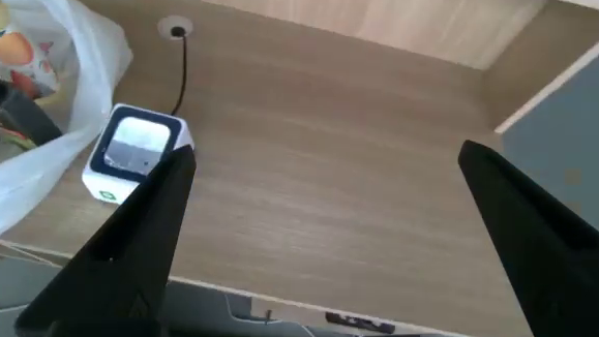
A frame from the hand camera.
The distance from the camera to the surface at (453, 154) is 56.2 cm.
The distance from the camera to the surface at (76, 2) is 51.6 cm.
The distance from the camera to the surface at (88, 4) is 54.7 cm.
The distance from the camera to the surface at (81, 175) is 46.7 cm.
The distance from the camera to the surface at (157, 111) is 49.5 cm.
